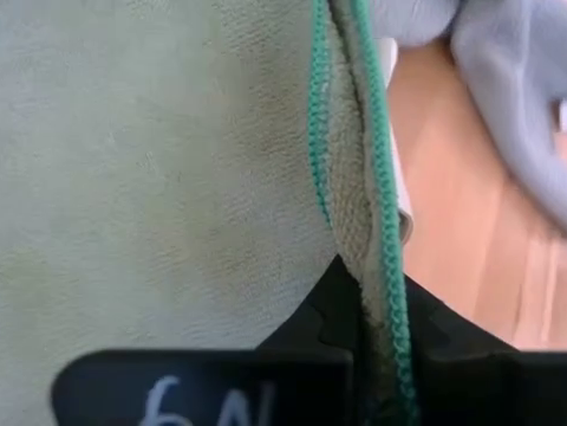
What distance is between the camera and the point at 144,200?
0.558ft

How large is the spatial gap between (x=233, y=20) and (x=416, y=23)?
0.420 ft

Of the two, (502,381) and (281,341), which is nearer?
(502,381)

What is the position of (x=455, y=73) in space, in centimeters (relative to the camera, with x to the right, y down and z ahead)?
(14.1, -11.3, 30.1)

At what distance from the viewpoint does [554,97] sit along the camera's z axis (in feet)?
1.108

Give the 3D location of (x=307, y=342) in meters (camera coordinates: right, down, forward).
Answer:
(0.004, 0.021, 0.061)

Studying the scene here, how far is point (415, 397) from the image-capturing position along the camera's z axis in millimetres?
56

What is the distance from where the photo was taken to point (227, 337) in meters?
0.176

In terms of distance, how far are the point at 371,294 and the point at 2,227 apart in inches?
5.37

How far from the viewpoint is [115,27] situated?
0.177 meters

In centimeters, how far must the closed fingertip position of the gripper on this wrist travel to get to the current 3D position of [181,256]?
9.2

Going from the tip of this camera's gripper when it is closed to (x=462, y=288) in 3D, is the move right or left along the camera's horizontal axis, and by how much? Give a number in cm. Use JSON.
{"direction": "right", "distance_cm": 10.7}

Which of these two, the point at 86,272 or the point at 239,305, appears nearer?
the point at 86,272

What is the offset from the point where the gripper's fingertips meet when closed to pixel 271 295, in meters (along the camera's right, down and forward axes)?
(-0.025, 0.022, 0.081)

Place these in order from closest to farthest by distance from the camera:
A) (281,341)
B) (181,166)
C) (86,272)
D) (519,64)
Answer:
(281,341) < (86,272) < (181,166) < (519,64)

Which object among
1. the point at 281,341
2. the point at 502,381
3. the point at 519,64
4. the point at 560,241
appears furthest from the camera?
the point at 560,241

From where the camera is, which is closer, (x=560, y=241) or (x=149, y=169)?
(x=149, y=169)

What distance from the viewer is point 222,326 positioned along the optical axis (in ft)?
0.579

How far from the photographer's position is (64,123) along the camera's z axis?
160 millimetres

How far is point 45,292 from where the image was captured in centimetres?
14.8

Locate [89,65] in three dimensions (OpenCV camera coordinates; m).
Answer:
(-0.082, -0.062, 0.169)

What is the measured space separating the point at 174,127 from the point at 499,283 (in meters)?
0.257

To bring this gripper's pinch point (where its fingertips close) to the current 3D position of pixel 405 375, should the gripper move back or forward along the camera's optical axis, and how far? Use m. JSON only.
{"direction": "back", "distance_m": 0.048}

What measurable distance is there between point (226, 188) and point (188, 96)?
48mm

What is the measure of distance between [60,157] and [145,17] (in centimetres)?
7.8

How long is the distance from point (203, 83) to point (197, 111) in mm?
16

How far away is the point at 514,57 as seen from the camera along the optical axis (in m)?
0.268
